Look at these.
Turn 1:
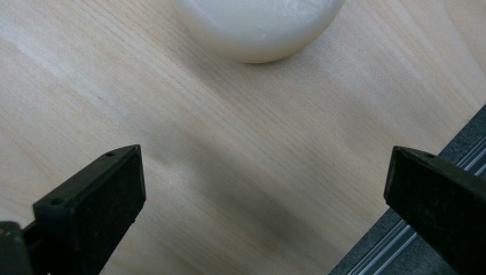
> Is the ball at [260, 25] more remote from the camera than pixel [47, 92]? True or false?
false
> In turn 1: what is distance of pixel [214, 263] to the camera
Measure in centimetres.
approx. 12.9 centimetres
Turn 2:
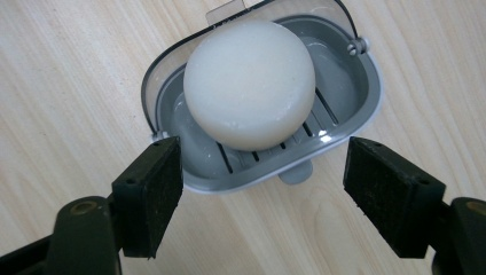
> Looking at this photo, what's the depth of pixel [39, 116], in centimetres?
approx. 18.2 centimetres
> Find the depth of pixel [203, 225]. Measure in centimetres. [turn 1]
approx. 12.6 centimetres
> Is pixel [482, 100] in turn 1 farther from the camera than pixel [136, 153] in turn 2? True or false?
false
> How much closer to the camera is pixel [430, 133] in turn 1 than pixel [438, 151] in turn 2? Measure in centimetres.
7.4 centimetres
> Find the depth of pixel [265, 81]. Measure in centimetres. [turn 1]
approx. 11.7 centimetres
